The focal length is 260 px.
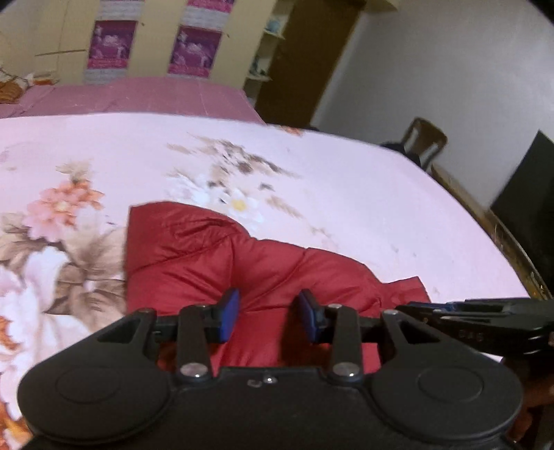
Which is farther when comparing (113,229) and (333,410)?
(113,229)

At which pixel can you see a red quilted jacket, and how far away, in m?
(215, 263), 0.164 m

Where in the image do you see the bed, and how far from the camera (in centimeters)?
[346,194], 42.6 centimeters

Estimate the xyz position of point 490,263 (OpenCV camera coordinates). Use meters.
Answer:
(0.555, 0.074, 0.485)

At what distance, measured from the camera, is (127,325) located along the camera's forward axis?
8.1cm

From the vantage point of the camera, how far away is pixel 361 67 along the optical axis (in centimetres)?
232.8

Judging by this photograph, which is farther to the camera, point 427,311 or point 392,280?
point 392,280

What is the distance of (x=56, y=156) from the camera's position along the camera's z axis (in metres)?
0.250

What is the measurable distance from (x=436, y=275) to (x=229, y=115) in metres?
1.209

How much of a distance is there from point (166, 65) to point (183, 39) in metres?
0.261

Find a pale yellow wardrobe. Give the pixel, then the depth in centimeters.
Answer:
(145, 38), 140.6 centimeters

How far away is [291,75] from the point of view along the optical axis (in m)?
2.503

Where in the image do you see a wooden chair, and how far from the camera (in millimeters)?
(428, 142), 1768 millimeters

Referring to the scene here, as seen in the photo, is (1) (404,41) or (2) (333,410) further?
(1) (404,41)

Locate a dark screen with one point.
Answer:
[530,204]

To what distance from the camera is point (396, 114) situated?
2.073 metres

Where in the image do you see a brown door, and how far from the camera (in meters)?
(305,62), 2.423 meters

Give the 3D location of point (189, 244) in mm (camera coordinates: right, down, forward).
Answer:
(-58, 7, 175)

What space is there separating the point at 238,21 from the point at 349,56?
4.949 feet

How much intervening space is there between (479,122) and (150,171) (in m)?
2.210

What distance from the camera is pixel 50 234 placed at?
183mm

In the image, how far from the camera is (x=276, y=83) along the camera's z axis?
2517 mm

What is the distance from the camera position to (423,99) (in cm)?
179.5
